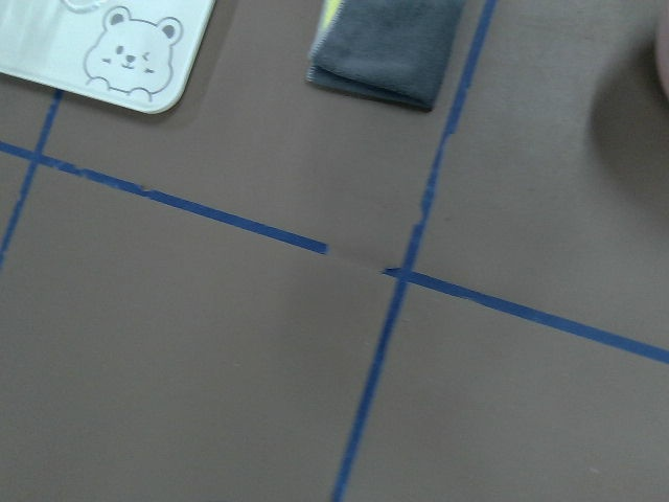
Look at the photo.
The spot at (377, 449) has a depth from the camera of 40.4 cm.
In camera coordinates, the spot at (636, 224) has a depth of 39.2 cm.
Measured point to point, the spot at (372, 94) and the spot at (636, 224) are 24.7 cm apart.
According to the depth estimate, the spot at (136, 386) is 44.9 cm from the camera.
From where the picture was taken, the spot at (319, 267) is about 43.3 cm away.
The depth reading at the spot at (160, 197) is 47.0 cm.
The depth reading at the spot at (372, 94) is 43.9 cm.
